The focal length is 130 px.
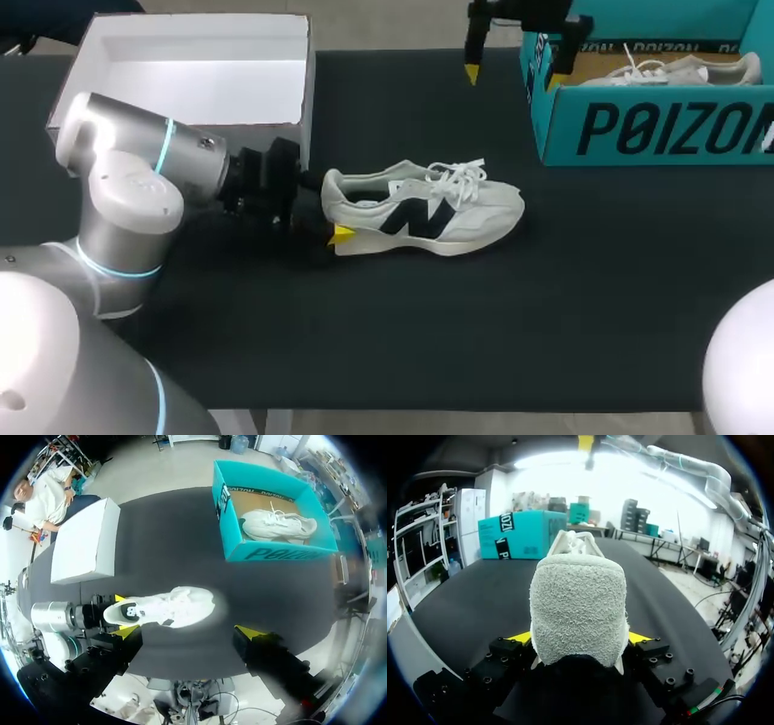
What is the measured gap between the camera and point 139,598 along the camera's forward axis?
0.980 feet

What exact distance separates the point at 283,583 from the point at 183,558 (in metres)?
0.34

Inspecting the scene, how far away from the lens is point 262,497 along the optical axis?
1.190ft

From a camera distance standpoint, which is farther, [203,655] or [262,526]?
[203,655]

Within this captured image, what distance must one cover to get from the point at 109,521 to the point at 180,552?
0.941 ft

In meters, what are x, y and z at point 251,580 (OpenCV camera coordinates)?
(0.188, -0.002, 0.357)

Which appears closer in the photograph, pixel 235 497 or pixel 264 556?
pixel 264 556

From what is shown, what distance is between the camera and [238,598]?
357 millimetres

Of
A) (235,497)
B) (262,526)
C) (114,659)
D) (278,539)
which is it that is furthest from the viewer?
(235,497)

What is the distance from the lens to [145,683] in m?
1.11

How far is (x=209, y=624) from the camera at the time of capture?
14.15 inches

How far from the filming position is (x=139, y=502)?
0.41 meters

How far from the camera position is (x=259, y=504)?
1.189 ft

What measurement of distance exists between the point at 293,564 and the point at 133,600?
52.9 centimetres

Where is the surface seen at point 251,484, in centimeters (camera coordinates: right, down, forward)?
(22.5, -35.4, 32.2)

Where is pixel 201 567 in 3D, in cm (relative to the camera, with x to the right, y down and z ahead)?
(3.6, -4.1, 37.2)

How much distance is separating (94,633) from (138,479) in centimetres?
142.0

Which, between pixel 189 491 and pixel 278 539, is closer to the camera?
pixel 278 539

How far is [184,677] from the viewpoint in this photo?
1.158 ft

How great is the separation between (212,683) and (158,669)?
0.81 meters

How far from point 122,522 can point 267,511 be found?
50.8cm

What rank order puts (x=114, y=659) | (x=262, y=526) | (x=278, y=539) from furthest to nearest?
(x=278, y=539)
(x=262, y=526)
(x=114, y=659)

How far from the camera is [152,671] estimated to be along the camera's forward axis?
364mm
